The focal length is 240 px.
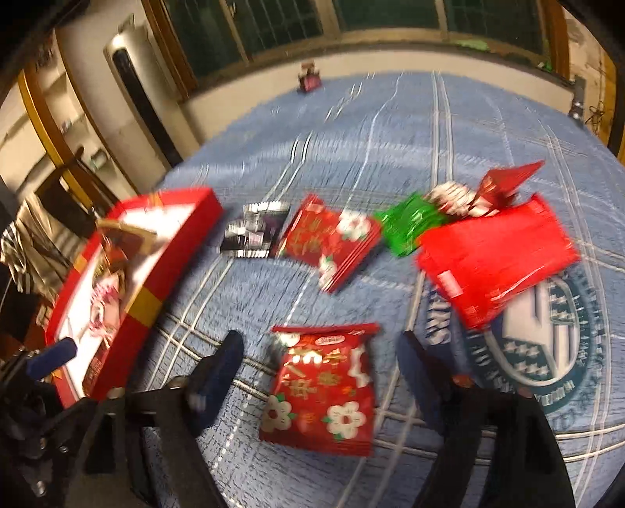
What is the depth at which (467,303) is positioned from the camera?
0.347 ft

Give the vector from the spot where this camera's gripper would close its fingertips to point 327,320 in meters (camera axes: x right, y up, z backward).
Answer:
(0.004, 0.005, -0.015)

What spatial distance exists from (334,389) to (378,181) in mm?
181

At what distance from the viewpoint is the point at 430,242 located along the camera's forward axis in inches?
5.22

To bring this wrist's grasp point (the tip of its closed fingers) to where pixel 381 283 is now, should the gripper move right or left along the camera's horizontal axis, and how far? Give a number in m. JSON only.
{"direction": "right", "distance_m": 0.039}

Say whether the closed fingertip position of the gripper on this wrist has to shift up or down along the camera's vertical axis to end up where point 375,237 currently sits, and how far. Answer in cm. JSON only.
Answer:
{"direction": "up", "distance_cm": 5.6}

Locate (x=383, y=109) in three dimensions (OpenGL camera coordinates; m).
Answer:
(0.085, 0.213, -0.260)

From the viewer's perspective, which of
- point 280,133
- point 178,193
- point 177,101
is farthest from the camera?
point 177,101

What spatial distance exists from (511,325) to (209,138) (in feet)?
7.405

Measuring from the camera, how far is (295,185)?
0.238 m

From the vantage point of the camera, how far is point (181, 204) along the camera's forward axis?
0.245 meters

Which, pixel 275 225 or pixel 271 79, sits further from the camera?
pixel 271 79

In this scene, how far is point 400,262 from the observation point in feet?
0.512

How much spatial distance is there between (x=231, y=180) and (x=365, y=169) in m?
0.169

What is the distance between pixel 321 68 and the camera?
3.349 feet

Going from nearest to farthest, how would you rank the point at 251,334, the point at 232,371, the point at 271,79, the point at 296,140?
1. the point at 232,371
2. the point at 251,334
3. the point at 296,140
4. the point at 271,79

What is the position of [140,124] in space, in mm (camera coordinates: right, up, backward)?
(-1370, 1111, -1206)

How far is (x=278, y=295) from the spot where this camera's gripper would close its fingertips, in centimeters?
4.8

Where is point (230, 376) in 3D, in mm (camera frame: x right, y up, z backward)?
(-40, -49, -96)

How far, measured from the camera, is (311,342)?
114 millimetres

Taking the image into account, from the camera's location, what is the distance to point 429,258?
130mm

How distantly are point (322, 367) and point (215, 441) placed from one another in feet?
0.285

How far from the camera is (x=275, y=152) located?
277 millimetres

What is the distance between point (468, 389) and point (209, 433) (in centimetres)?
14.2

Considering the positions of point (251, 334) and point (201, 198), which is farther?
point (201, 198)

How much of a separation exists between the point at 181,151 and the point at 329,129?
73.11 inches
